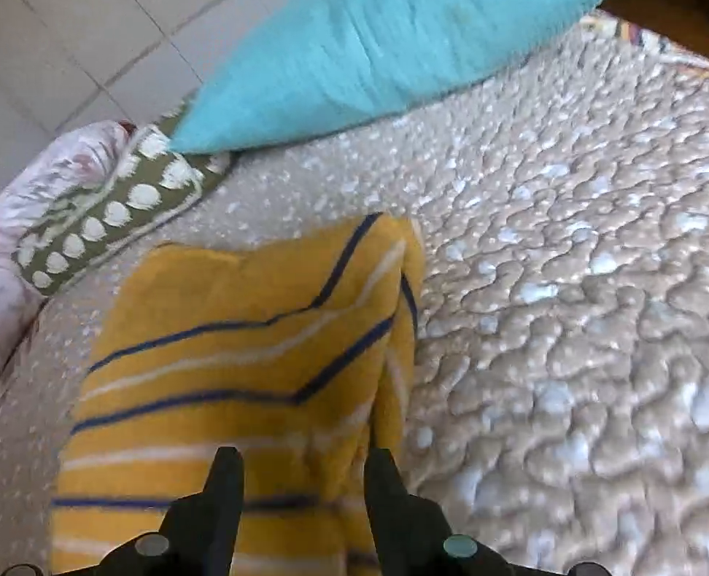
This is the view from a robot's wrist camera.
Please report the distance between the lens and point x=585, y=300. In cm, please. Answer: It's about 19.1 centimeters away.
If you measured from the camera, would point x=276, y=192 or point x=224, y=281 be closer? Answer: Point x=224, y=281, I think.
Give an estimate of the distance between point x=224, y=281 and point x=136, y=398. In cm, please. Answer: I get 8.5 centimeters.
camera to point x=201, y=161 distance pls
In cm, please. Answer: It's about 47.7 centimeters away.
